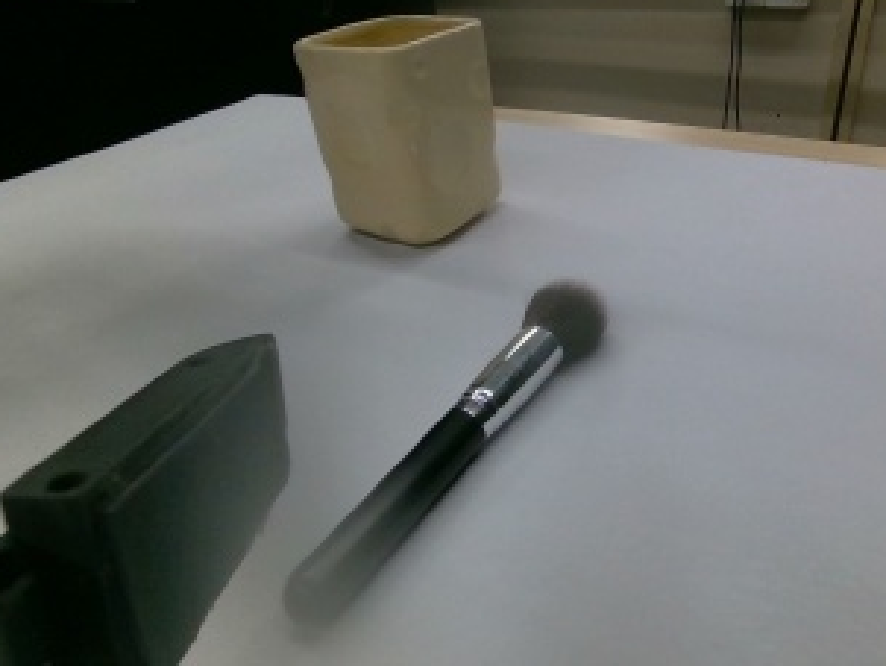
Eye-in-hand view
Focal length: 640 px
Prompt: From this photo, how wide is the cup, in cm?
Response: 9.7

